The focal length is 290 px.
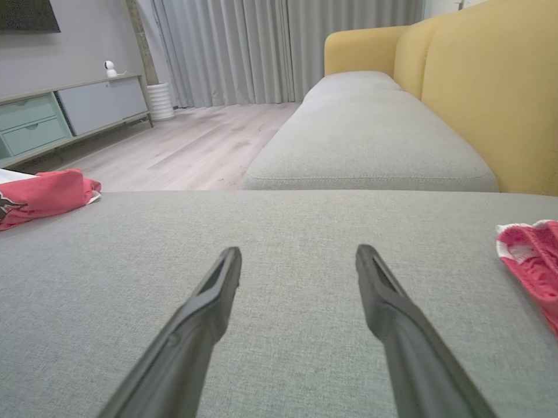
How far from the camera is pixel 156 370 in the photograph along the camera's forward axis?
0.059 meters

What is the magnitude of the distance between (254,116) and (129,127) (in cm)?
139.0

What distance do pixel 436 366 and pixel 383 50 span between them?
9.427 ft

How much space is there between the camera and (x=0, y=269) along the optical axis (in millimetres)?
342

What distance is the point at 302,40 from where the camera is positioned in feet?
11.117

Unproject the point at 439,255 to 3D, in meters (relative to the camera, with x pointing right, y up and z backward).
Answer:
(0.158, -0.046, -0.270)

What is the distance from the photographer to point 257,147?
2055 millimetres

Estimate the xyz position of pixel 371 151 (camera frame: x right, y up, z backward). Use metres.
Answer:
(0.204, 0.127, -0.636)

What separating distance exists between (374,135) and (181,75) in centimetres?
384.7

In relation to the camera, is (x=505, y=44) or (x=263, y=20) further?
(x=263, y=20)

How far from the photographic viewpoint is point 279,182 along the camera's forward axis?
62.2 centimetres

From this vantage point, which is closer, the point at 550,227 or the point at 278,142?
the point at 550,227

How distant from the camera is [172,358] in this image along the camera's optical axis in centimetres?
6.3

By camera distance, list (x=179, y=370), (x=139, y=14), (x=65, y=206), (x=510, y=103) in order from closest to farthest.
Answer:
(x=179, y=370), (x=65, y=206), (x=510, y=103), (x=139, y=14)

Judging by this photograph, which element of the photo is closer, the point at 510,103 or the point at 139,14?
the point at 510,103

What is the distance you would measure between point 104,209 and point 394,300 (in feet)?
1.619

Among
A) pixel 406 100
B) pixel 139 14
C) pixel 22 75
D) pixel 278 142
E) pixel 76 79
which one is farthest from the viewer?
pixel 139 14

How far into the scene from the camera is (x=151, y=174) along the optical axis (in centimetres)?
177.8

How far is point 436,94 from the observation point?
3.735ft

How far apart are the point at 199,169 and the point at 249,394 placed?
1692mm

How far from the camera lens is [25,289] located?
29.8 cm

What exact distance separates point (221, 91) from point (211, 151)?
2133 millimetres

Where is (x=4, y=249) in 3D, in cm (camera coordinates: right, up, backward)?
(-36.5, -5.4, -38.2)
